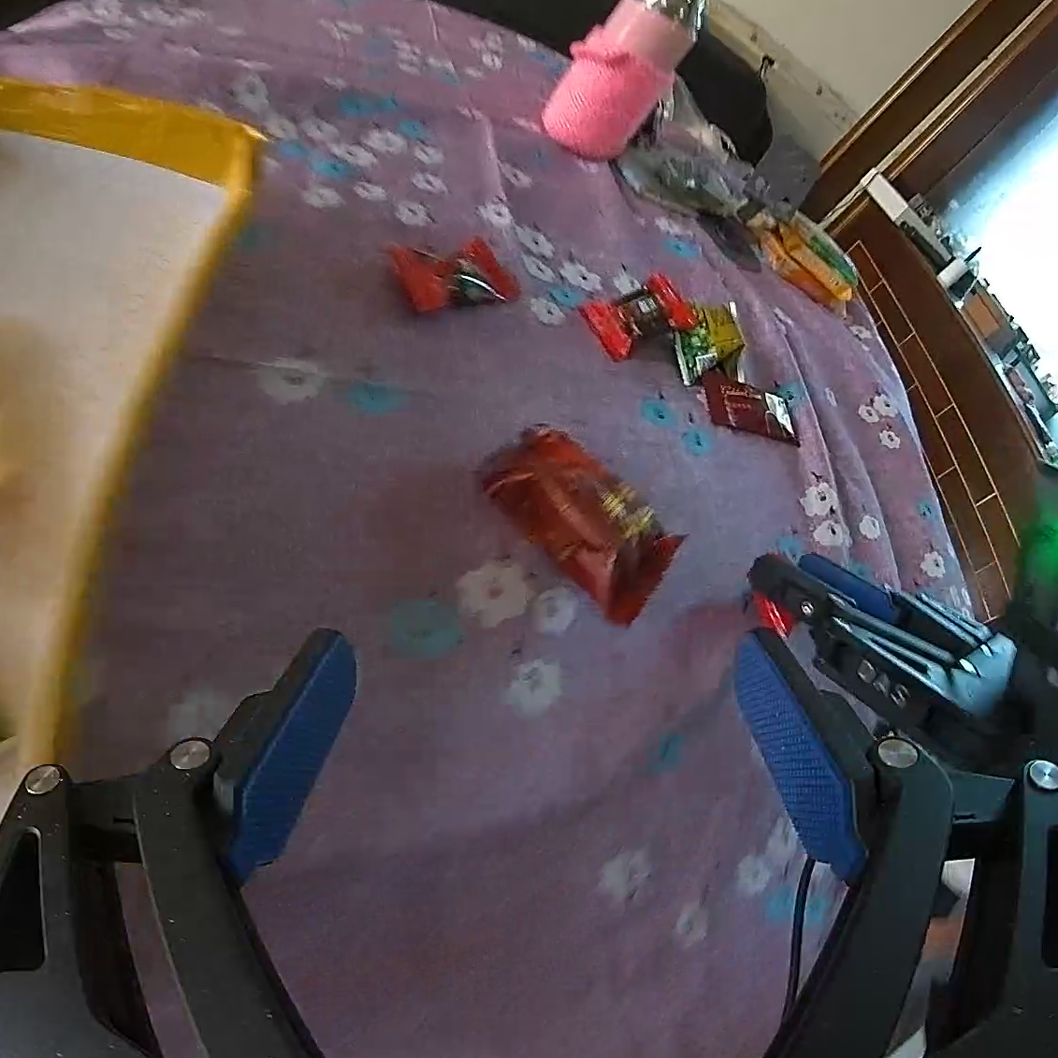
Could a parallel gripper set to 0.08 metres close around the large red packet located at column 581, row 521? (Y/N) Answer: Y.
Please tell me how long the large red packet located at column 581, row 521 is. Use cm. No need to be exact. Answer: Approx. 7 centimetres.
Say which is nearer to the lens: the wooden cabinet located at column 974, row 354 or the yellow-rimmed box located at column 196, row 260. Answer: The yellow-rimmed box.
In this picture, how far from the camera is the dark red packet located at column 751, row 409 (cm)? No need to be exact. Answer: Approx. 33 centimetres.
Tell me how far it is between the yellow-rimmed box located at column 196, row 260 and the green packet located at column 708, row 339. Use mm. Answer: Approx. 266 millimetres.
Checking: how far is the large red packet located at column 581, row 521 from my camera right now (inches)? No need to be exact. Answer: Approx. 8 inches.
